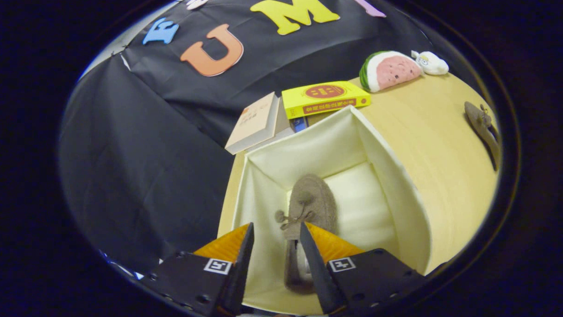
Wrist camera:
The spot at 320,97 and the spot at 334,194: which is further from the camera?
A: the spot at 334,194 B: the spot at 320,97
B
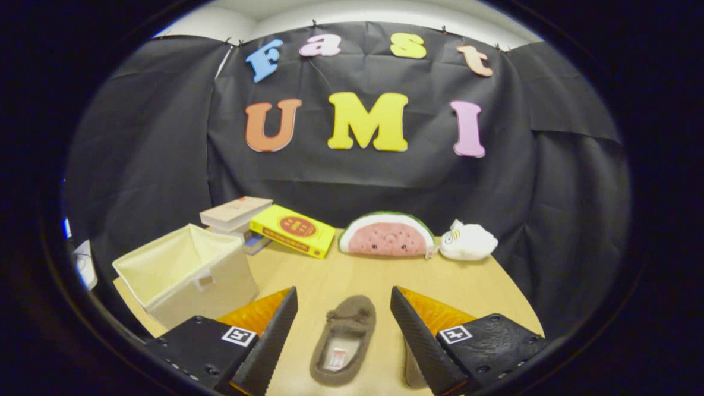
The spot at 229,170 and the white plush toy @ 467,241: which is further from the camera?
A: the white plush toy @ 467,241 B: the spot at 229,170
B
